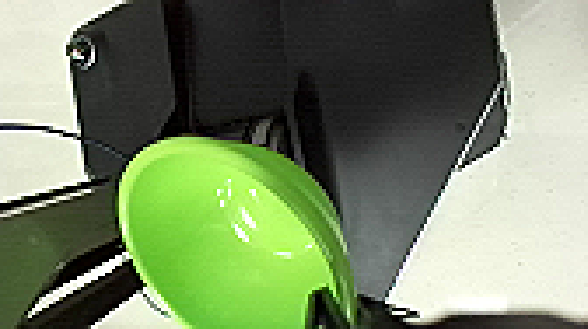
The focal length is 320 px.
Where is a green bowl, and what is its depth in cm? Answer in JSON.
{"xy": [232, 239], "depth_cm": 18.5}
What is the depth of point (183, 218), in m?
0.177
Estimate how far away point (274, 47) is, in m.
0.446
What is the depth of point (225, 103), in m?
0.484
